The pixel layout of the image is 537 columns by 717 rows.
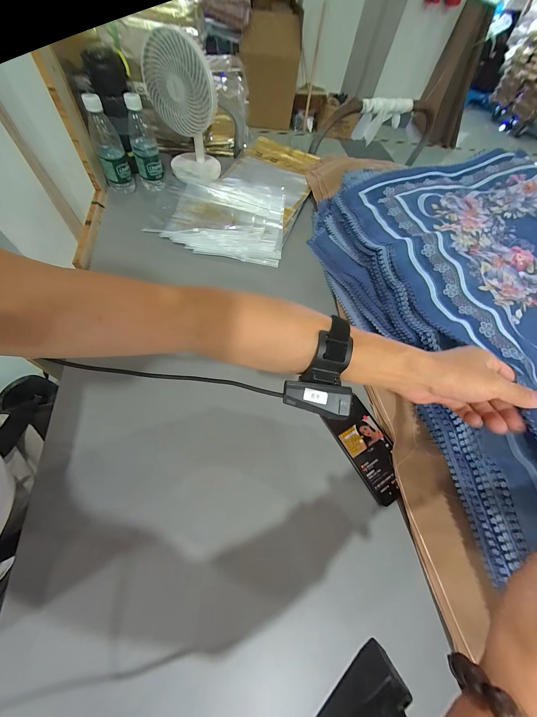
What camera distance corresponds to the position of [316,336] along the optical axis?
249 mm

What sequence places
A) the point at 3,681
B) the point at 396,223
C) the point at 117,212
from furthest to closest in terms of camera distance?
the point at 117,212
the point at 396,223
the point at 3,681

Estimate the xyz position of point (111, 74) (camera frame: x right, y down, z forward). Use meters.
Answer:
(-0.327, -0.590, 0.505)

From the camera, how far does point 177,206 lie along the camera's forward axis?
2.016ft

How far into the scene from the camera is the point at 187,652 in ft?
0.908

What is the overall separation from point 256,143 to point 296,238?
0.411 metres

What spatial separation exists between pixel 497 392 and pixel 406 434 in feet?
0.519

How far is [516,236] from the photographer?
461 mm

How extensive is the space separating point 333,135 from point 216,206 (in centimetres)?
53.6

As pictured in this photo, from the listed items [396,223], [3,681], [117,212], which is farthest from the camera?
[117,212]

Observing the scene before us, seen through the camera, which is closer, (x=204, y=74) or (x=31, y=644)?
(x=31, y=644)

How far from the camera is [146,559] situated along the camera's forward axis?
310 mm

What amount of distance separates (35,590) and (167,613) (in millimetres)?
162

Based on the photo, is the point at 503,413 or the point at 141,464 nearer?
the point at 503,413

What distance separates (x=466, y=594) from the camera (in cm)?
30.2

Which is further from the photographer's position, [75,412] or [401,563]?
[75,412]

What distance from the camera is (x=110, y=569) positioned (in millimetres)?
304

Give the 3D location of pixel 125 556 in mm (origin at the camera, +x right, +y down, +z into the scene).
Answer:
(-183, 252, 310)

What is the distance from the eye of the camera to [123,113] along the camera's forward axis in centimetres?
54.1

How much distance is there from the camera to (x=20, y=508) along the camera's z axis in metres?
0.371

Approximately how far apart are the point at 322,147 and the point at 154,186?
0.593 meters

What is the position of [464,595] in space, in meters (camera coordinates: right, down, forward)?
(0.244, 0.294, 0.303)

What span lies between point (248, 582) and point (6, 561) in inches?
13.63
